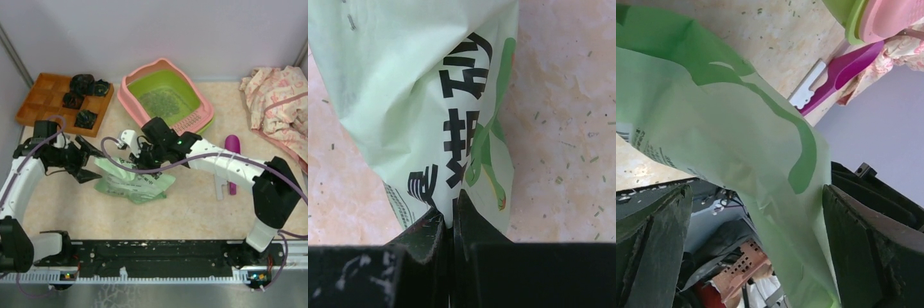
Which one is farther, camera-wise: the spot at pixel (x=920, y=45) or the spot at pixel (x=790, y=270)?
the spot at pixel (x=920, y=45)
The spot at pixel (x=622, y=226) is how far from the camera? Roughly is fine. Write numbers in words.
eighty-six millimetres
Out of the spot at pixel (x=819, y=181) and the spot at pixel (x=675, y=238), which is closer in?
the spot at pixel (x=675, y=238)
